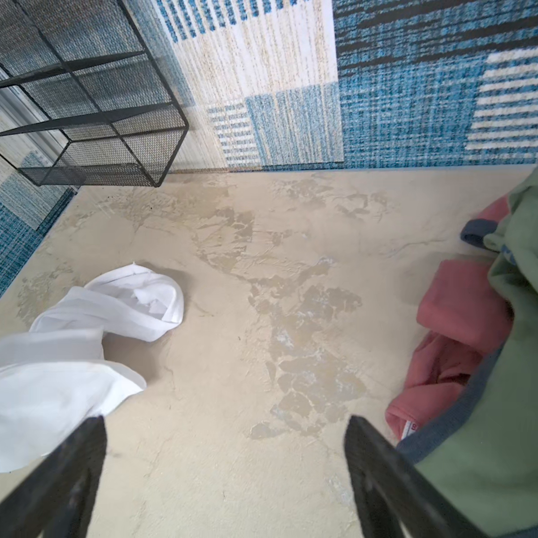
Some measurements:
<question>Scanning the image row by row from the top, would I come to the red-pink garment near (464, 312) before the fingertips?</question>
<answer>yes</answer>
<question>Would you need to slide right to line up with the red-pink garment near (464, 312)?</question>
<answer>yes</answer>
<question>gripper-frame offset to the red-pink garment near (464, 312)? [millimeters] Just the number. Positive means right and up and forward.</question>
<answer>180, -43, 122</answer>
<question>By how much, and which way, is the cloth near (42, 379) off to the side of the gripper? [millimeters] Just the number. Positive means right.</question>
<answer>-166</answer>
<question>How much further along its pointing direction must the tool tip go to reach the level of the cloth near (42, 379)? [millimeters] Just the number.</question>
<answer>146</answer>
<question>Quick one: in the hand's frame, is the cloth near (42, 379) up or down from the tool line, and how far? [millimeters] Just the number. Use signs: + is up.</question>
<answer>-128</answer>
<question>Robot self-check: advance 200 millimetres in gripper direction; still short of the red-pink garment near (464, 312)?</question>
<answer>no</answer>
